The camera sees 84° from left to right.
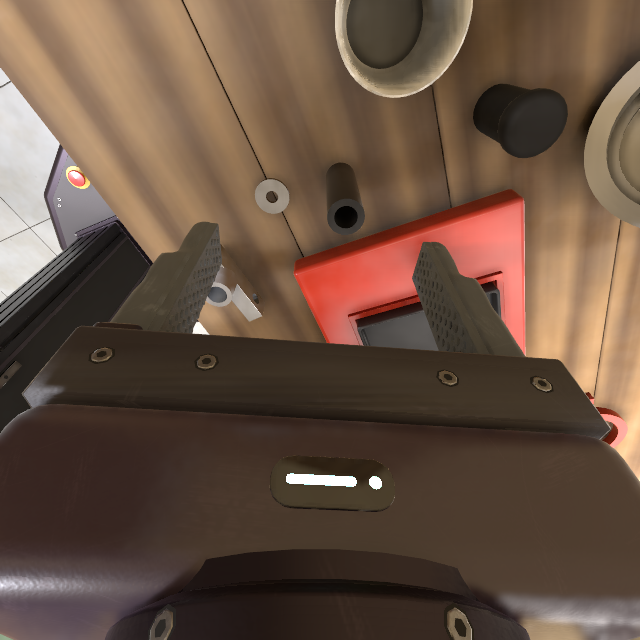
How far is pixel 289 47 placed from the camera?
0.667 ft

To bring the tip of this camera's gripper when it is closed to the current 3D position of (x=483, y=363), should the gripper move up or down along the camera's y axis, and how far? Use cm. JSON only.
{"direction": "down", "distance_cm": 4.1}

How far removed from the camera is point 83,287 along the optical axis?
2.175 feet

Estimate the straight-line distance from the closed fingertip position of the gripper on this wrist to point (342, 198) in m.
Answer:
0.046

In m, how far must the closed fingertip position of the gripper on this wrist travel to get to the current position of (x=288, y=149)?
0.116

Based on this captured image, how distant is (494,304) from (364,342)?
4.22 inches

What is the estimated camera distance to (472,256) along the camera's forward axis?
26.1cm

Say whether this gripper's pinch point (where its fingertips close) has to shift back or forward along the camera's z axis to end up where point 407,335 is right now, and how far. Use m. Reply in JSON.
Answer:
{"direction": "forward", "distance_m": 0.144}

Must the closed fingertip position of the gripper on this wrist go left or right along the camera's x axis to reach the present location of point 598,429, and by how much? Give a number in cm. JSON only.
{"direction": "right", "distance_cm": 5.4}

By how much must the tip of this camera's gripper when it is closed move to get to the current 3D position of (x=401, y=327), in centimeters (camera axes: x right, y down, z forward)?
(6.9, 3.8, 13.9)

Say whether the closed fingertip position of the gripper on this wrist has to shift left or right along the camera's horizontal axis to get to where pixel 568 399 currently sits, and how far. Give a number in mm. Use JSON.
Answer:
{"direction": "right", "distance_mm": 51}

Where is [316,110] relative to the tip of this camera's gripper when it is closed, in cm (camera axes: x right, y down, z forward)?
(-0.2, -10.2, 6.2)

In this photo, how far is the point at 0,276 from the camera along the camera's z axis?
1.213 m

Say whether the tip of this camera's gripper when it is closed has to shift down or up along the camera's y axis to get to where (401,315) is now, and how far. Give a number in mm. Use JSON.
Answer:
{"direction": "down", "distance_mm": 28}

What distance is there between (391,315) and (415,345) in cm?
4.8

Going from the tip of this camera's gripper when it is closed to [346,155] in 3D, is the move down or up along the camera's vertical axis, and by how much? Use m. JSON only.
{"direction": "up", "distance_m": 0.081}

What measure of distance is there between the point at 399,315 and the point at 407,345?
45 mm

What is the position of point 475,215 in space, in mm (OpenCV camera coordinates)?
(107, -72, 242)

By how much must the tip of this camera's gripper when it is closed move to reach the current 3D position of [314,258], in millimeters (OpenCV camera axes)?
(-4, -17, 114)

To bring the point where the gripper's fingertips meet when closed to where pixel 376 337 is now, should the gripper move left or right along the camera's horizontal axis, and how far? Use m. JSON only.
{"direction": "right", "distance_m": 0.049}
